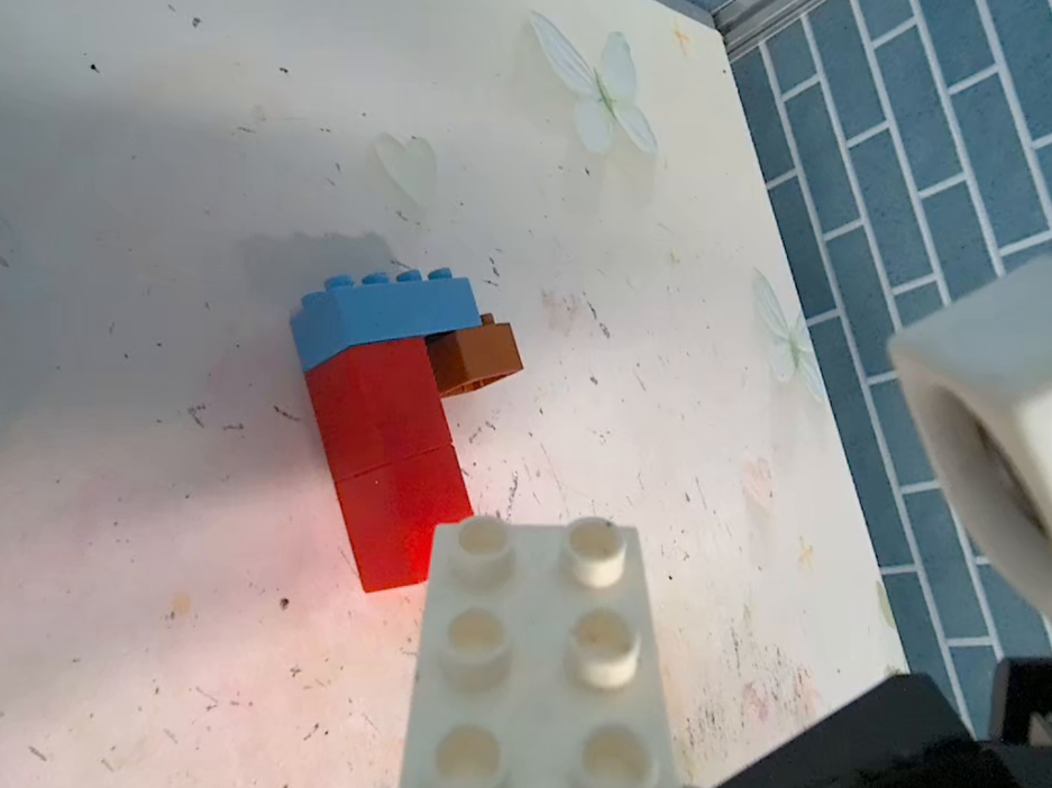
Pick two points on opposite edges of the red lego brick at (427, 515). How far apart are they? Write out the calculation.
Physical size ≈ 4.2 cm
Opposite edges: (349, 538), (470, 503)
Size in the image = √((470 - 349)² + (538 - 503)²) = 126 px
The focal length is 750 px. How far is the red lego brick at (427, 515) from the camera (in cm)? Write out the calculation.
Distance = focal length × physical size / size in the image = 750 × 4.2 / 126 = 25.0 cm
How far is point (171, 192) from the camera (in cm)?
25.2
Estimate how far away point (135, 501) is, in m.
0.221
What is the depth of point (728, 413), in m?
0.487
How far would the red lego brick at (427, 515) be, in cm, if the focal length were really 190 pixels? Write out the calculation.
Distance = focal length × physical size / size in the image = 190 × 4.2 / 126 = 6.3 cm
